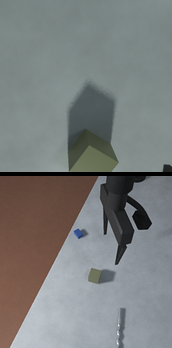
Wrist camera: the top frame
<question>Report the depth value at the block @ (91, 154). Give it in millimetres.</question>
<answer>196 millimetres.</answer>
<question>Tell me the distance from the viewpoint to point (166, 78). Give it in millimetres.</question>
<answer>221 millimetres.</answer>
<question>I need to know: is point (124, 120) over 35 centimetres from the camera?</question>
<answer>No.</answer>
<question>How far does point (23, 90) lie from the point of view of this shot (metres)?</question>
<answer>0.207 metres.</answer>
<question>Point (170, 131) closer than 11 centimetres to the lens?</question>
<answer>No.</answer>
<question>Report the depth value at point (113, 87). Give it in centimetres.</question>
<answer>21.7 centimetres.</answer>
